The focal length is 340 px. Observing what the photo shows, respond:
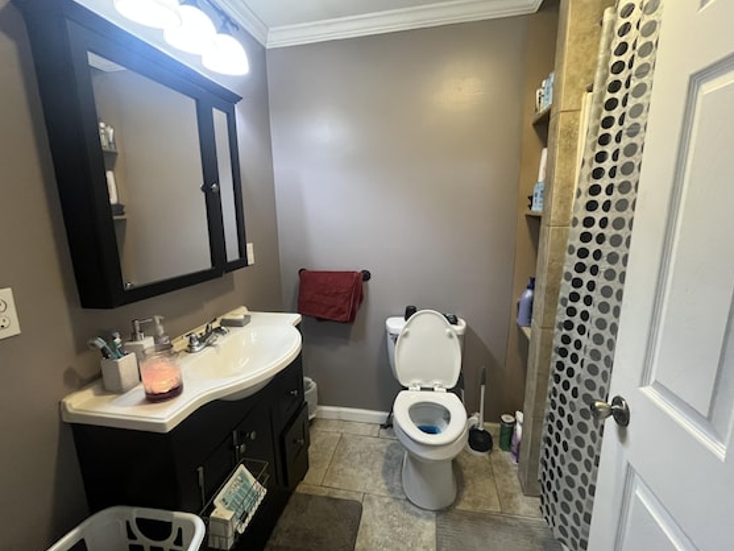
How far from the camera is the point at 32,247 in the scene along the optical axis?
0.86 m

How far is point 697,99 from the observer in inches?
24.8

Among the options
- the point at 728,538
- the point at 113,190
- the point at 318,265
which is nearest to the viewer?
the point at 728,538

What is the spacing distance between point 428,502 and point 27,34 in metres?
2.19

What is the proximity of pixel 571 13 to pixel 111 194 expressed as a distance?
1.75 meters

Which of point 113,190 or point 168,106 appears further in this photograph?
point 168,106

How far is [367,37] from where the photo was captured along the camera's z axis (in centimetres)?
192

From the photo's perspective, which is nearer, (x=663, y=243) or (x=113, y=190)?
(x=663, y=243)

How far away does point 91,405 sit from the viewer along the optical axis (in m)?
0.93

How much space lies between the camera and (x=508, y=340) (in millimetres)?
2077

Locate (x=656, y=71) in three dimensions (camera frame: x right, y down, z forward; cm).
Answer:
(60, -42, 74)

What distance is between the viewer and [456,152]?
1.94m

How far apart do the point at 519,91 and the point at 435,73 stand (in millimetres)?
454

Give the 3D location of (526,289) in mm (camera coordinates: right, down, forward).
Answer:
(901, 81, 1966)

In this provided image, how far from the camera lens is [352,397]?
232 cm

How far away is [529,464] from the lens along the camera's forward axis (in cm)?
171

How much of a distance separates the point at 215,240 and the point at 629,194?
153 cm

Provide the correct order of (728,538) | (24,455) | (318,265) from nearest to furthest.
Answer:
(728,538), (24,455), (318,265)

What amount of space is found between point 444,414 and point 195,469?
4.28 feet

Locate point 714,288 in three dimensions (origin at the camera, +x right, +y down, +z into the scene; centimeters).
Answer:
(56, 2, 57)

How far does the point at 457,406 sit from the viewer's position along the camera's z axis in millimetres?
1750

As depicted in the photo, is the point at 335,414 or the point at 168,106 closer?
the point at 168,106

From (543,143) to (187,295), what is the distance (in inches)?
75.5
